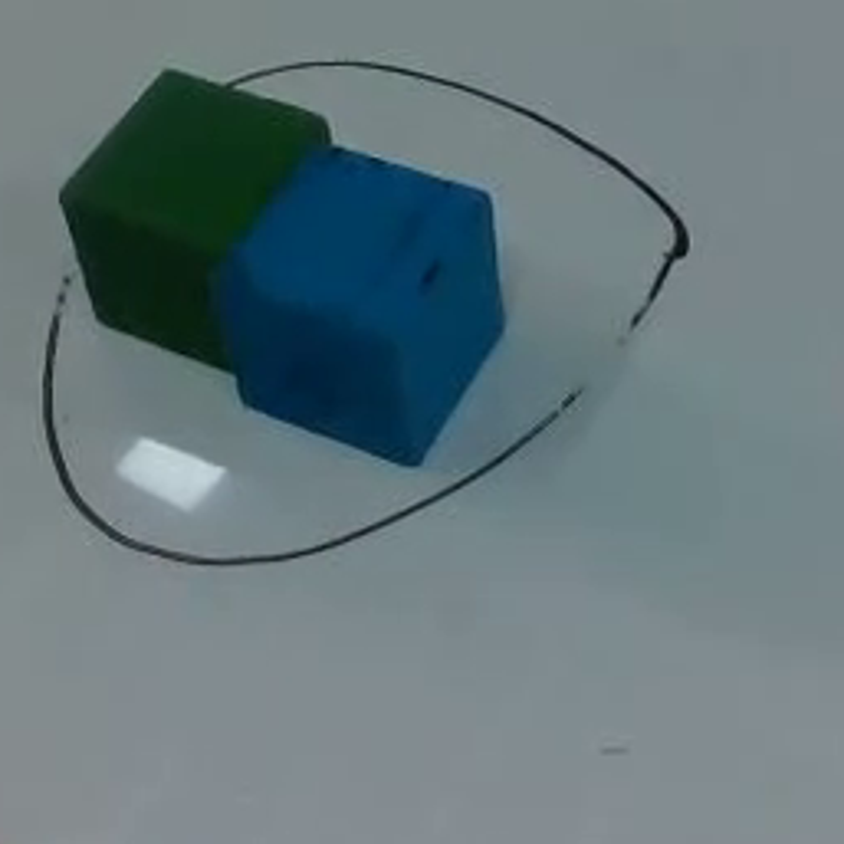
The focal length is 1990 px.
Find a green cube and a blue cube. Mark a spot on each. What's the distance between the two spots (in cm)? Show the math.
Green cube: pixel (169, 192), depth ≈ 47.6 cm
Blue cube: pixel (359, 293), depth ≈ 45.0 cm
Difference across the image ≈ 5.2 cm
Depth difference = 47.6 - 45.0 = 2.6 cm
Total distance = √(difference across the image² + depth difference²) = √(5.2² + 2.6²) = 5.8 cm
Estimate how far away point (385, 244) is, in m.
0.46
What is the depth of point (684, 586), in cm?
45.3
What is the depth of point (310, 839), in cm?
42.1
